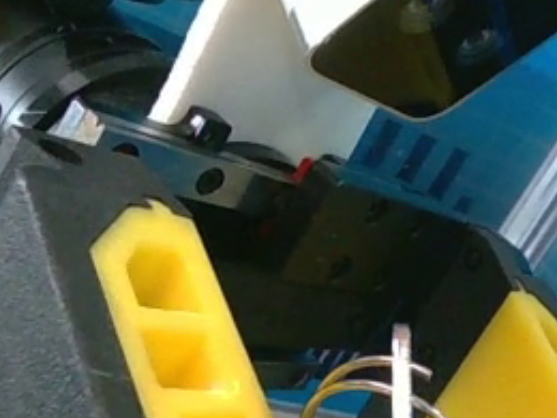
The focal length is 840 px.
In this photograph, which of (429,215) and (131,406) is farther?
(429,215)

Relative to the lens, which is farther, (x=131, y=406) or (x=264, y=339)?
(x=264, y=339)

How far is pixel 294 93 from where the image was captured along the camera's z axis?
0.556ft

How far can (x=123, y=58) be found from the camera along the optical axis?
200mm

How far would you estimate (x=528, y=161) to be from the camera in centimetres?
87.5

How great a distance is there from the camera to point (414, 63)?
0.15 meters

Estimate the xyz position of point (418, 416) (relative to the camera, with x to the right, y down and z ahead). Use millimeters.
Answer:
(33, 49, 196)

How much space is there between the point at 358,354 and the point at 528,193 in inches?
28.97

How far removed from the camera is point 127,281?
0.10 metres

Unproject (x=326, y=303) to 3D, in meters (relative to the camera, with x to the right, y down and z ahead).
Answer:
(0.011, 0.021, 0.183)

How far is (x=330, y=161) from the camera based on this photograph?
0.17 meters

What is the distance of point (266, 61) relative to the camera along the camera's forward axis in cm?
16.4

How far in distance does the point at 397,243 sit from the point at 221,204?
43mm

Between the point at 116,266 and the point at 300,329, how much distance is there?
0.09 metres

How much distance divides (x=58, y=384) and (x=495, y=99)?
0.78 metres

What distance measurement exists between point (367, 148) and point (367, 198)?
651 millimetres

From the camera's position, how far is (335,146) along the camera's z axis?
0.18 meters

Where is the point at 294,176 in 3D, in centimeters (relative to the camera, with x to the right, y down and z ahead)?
(0.4, -0.6, 17.1)

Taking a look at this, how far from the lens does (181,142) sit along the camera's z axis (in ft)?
0.51

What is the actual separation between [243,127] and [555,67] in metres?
0.72
